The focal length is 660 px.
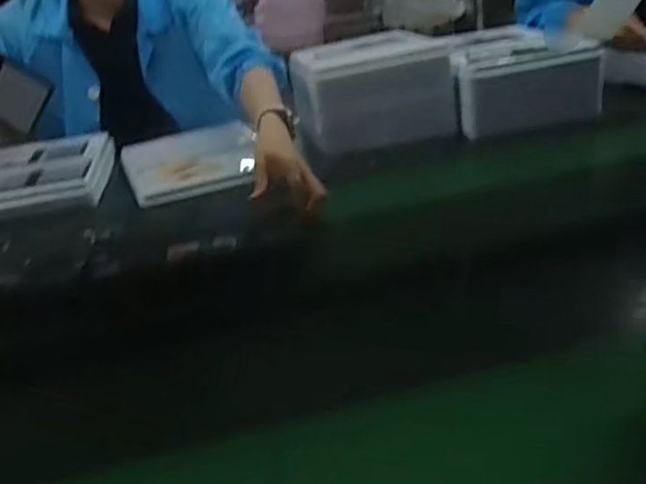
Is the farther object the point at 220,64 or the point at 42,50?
the point at 42,50

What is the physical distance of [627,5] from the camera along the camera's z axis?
45.44 inches

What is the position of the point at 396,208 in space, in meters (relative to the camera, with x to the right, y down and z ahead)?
(0.128, -0.058, 1.147)

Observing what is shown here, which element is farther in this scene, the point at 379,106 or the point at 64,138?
the point at 64,138

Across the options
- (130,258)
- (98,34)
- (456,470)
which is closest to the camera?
(456,470)

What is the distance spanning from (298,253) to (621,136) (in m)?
0.588

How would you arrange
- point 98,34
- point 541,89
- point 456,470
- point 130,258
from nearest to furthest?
point 456,470 < point 130,258 < point 541,89 < point 98,34

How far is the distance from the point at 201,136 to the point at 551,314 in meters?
0.746

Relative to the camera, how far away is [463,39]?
1.300m

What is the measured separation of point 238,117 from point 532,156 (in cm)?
57.7

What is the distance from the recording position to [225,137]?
133.0 centimetres

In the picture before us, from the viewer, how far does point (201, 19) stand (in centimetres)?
118.6

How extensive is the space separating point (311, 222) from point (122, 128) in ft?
2.003

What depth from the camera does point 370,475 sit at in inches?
22.08

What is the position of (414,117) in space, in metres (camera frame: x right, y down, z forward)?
(0.155, -0.210, 1.104)

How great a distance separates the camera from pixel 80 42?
1.233 m

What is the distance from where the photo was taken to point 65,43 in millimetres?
1258

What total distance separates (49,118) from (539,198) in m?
0.946

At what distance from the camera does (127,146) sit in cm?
130.0

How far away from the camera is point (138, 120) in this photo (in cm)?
130.3

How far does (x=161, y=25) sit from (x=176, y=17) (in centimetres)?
5.2

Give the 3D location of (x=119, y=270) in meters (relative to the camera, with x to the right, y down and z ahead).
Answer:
(-0.237, 0.034, 0.781)

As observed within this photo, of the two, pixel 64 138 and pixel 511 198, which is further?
pixel 64 138
